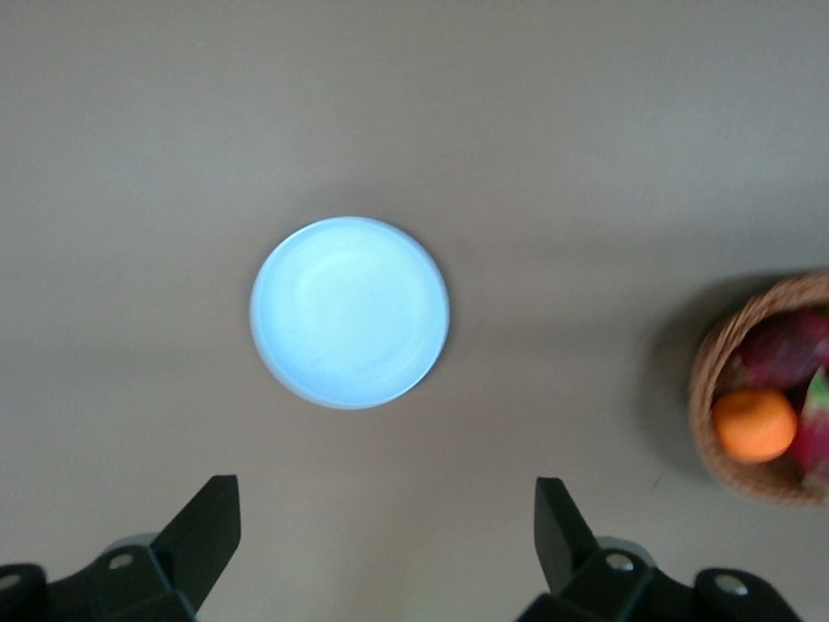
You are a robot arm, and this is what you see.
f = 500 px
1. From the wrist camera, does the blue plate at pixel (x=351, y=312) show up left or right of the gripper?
Left
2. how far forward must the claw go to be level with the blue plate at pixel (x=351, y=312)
37.6 cm
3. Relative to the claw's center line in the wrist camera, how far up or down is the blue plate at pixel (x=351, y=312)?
Up: 3.3 cm
